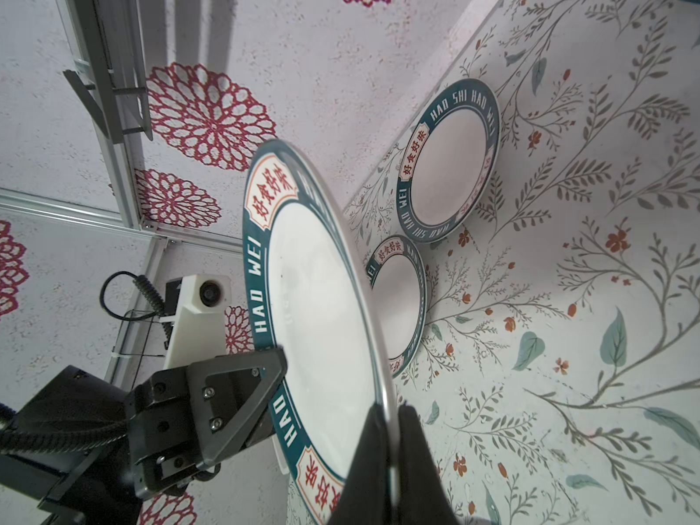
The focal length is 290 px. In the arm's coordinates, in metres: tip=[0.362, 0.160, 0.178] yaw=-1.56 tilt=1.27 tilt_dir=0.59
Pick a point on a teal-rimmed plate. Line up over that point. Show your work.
Teal-rimmed plate: pixel (395, 272)
Where the gripper would land: (636, 414)
Offset right in the image ≈ -0.236 m
Offset up in the image ≈ 0.168 m
Image right, in the arm's axes = (cos(yaw), sin(yaw)) = (cos(-1.56), sin(-1.56)) = (0.011, -1.000)
Image up, in the arm's axes = (-sin(yaw), cos(yaw)) = (1.000, 0.011)
Move = offset right * image right + offset up * image up = -0.236 * (0.011, -1.000) + 0.168 * (1.000, 0.011) = (0.165, 0.238) m
Target = tip + move = (0.362, 0.160) + (0.165, 0.238) = (0.527, 0.398) m
Distance to move = sqrt(0.165^2 + 0.238^2) = 0.290 m
Lined up before the move (within 0.02 m)? 0.290 >= 0.02, so no
